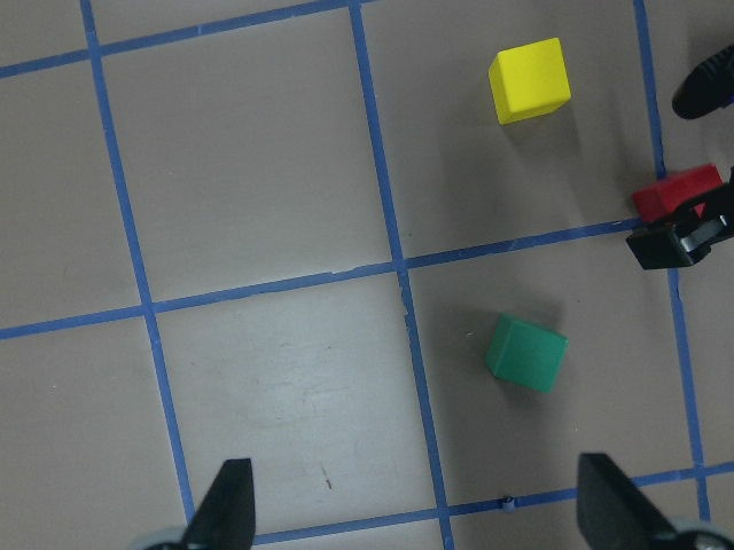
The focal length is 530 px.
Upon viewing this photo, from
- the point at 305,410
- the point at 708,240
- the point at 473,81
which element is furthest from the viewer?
the point at 305,410

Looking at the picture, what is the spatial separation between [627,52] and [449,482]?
0.42 m

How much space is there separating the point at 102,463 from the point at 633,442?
0.50m

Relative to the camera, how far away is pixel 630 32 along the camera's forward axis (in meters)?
0.46

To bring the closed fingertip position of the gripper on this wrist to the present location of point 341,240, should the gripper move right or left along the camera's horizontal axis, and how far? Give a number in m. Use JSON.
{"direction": "left", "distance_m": 0.039}

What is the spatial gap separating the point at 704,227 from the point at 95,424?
1.742ft

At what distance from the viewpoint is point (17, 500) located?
1.680 ft

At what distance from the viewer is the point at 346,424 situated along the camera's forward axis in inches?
19.48

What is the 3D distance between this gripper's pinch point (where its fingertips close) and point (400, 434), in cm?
34.5

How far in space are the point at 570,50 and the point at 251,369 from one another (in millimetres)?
401

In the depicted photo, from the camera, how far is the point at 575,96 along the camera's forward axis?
463 mm

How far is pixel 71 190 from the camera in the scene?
48.6 centimetres

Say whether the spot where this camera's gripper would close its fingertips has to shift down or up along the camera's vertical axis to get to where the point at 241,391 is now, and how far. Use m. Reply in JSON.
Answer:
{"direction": "down", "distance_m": 0.049}

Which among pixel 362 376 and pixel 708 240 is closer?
pixel 708 240

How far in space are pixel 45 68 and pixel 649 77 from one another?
21.10 inches

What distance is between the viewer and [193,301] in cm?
49.0

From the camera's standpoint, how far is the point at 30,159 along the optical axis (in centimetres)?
48.5

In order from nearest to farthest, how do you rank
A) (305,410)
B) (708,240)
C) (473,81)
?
(708,240), (473,81), (305,410)

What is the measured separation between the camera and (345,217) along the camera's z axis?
0.48 meters

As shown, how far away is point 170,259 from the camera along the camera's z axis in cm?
48.8

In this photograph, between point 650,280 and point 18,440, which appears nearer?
point 650,280

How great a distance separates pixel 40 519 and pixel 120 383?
161 mm

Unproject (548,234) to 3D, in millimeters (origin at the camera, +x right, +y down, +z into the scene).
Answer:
(159, -38, 474)

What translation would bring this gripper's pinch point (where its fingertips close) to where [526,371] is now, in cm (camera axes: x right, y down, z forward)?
(11.6, 2.0, 27.4)

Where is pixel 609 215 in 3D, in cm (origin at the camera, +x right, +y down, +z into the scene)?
(21.2, -5.4, 47.0)

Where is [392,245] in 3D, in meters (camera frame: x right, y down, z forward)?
(0.021, -0.028, 0.480)
